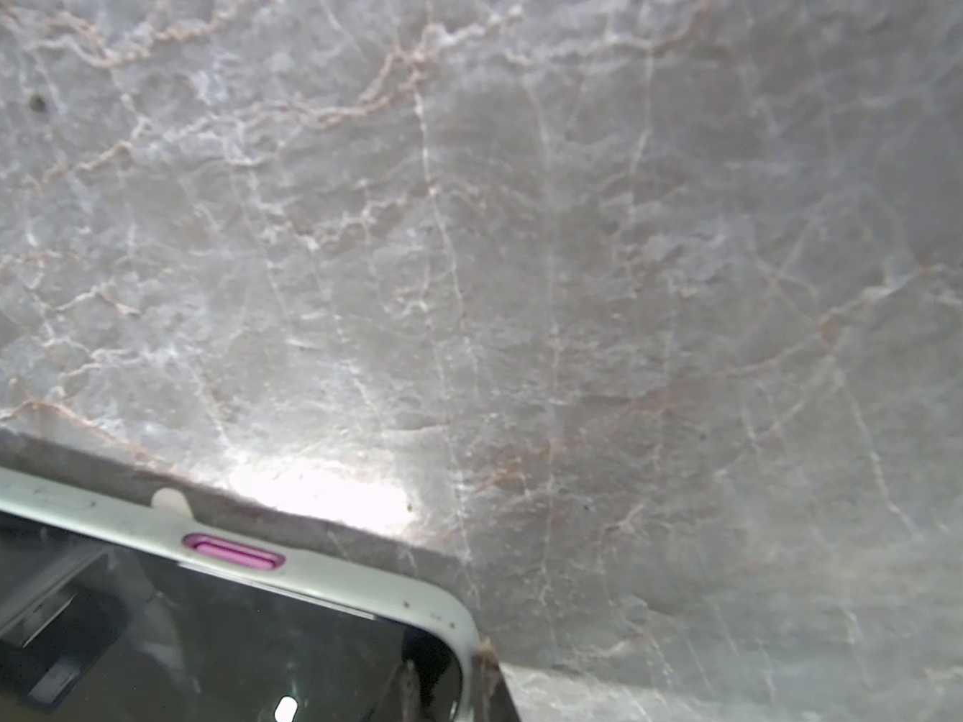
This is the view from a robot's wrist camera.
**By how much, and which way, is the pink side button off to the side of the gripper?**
4.2 centimeters left

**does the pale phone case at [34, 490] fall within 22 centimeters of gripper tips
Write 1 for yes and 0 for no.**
1

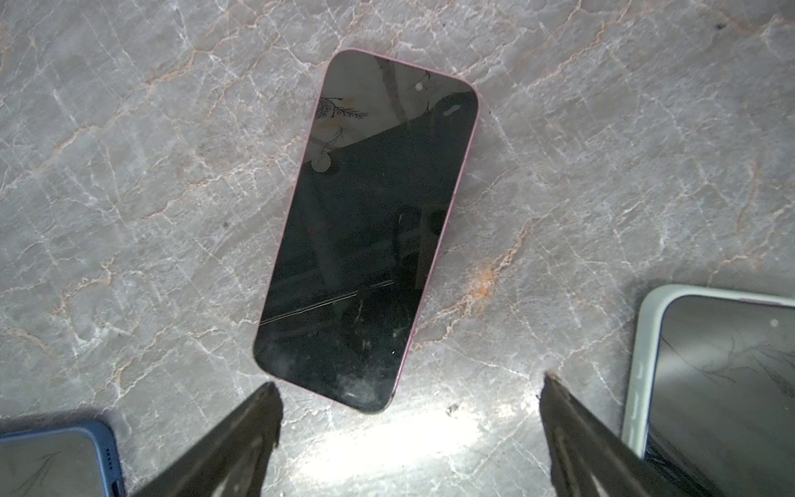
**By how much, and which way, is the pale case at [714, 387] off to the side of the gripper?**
12.8 centimeters right

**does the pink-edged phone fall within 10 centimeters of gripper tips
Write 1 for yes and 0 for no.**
1

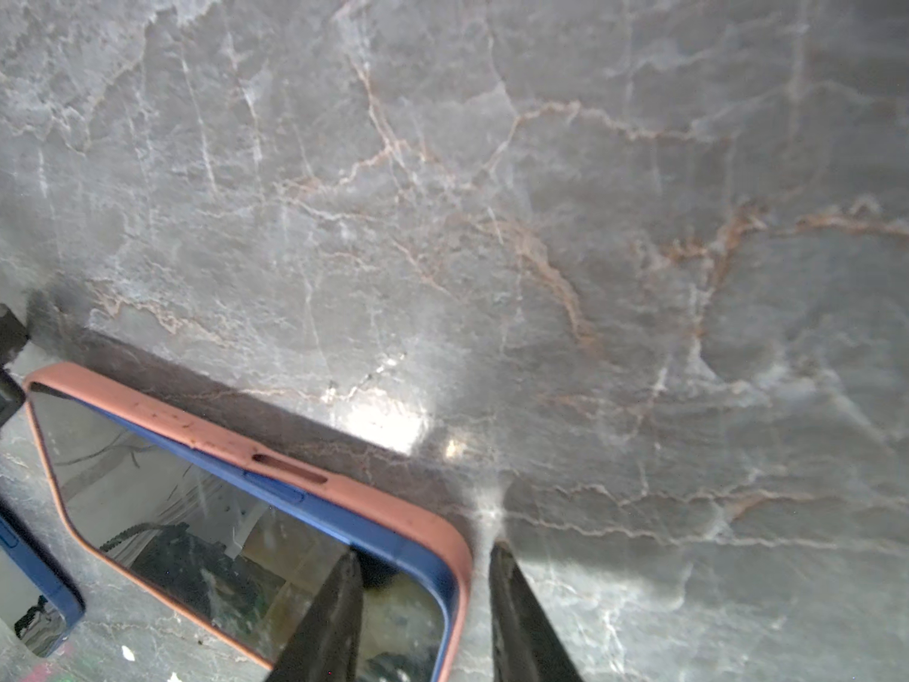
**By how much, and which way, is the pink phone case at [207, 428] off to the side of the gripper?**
6.1 centimeters left

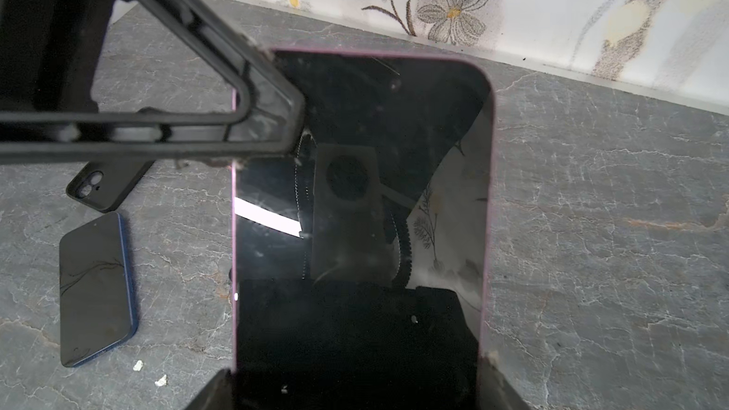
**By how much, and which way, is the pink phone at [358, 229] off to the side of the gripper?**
0.3 centimeters right

